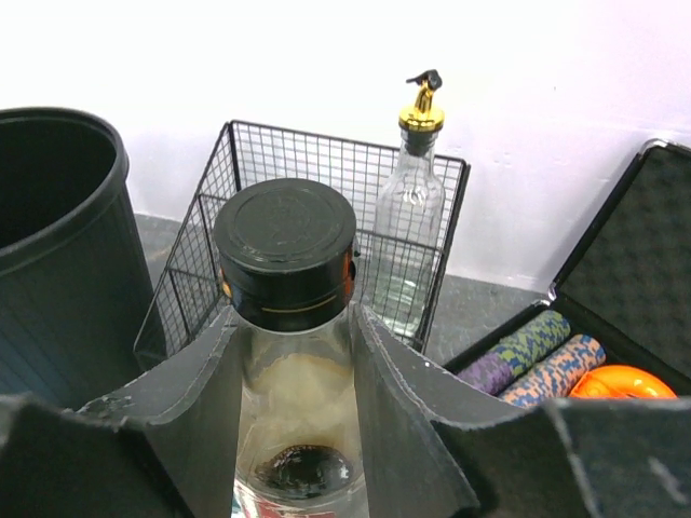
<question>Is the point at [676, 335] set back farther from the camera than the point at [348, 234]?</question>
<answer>Yes</answer>
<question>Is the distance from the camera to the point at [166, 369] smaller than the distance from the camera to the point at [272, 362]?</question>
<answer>Yes</answer>
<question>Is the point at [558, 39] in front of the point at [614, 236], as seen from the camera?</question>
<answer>Yes</answer>
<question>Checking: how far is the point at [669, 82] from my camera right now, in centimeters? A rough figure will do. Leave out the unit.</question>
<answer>47</answer>
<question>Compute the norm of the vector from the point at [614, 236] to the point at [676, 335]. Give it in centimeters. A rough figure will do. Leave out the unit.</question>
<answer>12</answer>
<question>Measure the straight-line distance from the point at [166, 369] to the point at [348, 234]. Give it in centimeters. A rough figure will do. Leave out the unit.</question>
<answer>5</answer>
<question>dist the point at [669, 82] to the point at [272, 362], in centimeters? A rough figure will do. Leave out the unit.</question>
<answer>51</answer>
